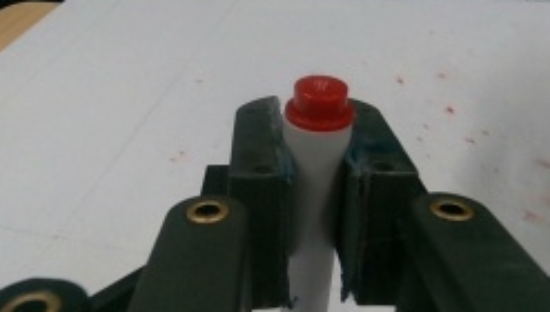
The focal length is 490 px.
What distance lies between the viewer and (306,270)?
10.2 cm

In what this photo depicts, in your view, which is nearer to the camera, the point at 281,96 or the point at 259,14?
the point at 281,96

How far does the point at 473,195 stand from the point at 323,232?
148 millimetres

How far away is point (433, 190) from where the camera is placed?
0.227m

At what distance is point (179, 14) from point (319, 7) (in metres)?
0.113

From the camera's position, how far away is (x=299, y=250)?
0.330ft

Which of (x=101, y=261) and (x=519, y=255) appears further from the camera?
(x=101, y=261)

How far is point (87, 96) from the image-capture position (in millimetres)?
311

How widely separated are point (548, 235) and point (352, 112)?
0.508ft

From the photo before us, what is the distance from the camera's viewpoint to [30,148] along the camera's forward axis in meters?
0.274

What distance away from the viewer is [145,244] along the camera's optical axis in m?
0.214

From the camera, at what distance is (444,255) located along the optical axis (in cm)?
6.6

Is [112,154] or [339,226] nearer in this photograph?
[339,226]

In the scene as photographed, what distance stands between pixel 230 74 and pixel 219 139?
0.221ft

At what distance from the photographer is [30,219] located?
0.230 metres

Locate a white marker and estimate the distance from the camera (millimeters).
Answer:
(312, 228), 98 millimeters

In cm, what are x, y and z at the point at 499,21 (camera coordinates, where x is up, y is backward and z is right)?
(9.7, -34.8, 16.2)

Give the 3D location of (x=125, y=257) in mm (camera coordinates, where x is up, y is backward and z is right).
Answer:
(-44, -209, -65)
